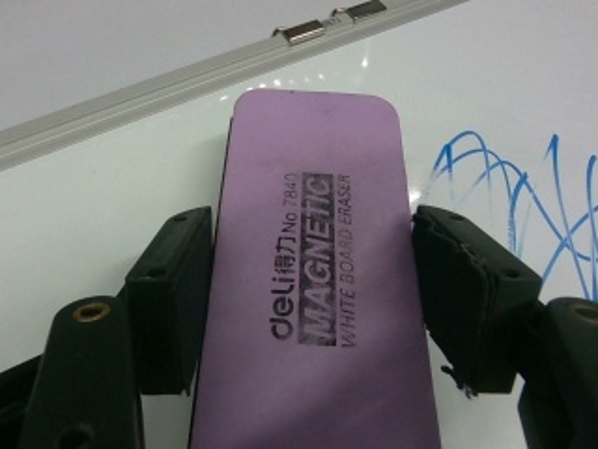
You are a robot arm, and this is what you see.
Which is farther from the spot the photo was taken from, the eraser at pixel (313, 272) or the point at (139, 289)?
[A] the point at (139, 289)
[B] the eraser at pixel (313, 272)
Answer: B
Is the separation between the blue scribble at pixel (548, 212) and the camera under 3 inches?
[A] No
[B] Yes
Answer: A
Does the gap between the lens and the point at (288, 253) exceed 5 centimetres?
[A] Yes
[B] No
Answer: A
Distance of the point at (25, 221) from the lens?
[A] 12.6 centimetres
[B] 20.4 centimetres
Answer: A
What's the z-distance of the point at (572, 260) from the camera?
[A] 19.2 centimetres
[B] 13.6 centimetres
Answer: B
